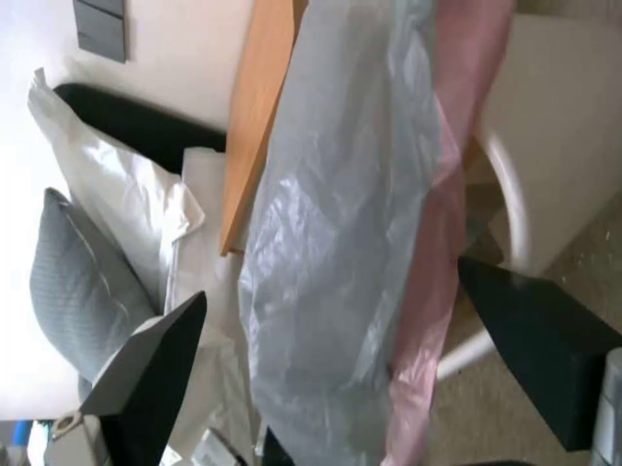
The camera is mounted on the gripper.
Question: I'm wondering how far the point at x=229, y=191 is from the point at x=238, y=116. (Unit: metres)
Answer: roughly 0.120m

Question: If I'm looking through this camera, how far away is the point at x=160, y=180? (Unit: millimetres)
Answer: roughly 727mm

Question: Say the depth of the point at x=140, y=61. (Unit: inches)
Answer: roughly 27.4in

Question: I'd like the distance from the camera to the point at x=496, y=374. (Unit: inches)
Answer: roughly 20.6in

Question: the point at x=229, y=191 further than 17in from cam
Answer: yes

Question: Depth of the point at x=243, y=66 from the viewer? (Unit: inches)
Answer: roughly 25.1in

